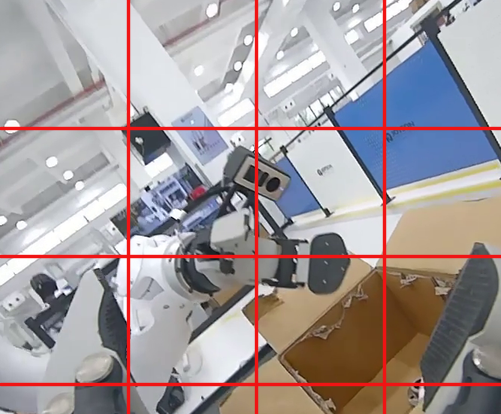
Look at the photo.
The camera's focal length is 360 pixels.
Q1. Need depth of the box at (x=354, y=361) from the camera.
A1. Depth: 60 centimetres.

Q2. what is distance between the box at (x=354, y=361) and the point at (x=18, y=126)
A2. 598 centimetres or so.

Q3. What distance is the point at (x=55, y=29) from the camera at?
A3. Looks like 450 centimetres.

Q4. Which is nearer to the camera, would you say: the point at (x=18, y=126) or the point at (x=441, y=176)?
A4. Looks like the point at (x=441, y=176).

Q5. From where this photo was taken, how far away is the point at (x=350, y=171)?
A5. That's 390 centimetres.

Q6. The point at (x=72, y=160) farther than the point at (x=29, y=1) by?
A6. It's 197 centimetres deeper.

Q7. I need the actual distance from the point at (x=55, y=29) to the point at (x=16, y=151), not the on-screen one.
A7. It's about 185 centimetres.

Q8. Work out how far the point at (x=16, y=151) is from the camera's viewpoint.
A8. Close to 542 centimetres.

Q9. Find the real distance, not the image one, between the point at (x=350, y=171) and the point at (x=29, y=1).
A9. About 379 centimetres apart.

